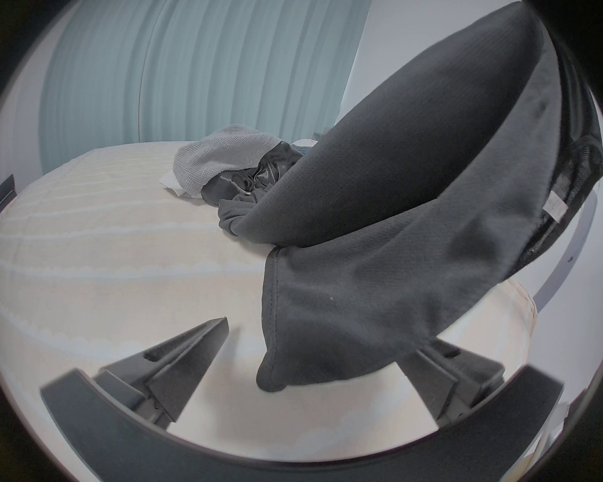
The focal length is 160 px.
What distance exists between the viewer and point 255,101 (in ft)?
3.353

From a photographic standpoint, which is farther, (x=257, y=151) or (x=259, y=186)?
(x=259, y=186)

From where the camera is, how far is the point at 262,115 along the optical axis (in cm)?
110.5

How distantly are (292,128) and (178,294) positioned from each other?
1579 mm

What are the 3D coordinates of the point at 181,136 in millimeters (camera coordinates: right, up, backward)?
(-943, 832, -976)

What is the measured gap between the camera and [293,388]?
0.268ft

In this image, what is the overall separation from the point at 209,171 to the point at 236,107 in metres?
1.275

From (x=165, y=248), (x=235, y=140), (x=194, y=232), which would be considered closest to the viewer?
(x=165, y=248)

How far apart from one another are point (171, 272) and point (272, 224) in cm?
10.7

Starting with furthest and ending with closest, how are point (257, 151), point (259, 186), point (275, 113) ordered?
point (275, 113) → point (259, 186) → point (257, 151)

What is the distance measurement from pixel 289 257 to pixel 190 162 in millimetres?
208

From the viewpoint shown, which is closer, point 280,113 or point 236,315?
point 236,315

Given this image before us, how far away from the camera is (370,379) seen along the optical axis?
3.65 inches

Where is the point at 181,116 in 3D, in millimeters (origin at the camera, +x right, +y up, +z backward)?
(-914, 960, -884)

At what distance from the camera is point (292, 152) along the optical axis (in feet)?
1.077

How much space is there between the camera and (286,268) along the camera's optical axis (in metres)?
0.139

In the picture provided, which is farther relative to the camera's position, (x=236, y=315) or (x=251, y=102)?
(x=251, y=102)

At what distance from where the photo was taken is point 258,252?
0.587ft

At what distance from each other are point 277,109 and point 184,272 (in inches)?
58.55

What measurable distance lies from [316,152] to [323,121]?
5.449 ft

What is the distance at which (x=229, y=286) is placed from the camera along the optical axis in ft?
0.442

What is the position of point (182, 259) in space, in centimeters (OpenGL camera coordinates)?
(-11.9, -1.9, -14.3)

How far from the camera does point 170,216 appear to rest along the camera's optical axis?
0.623ft
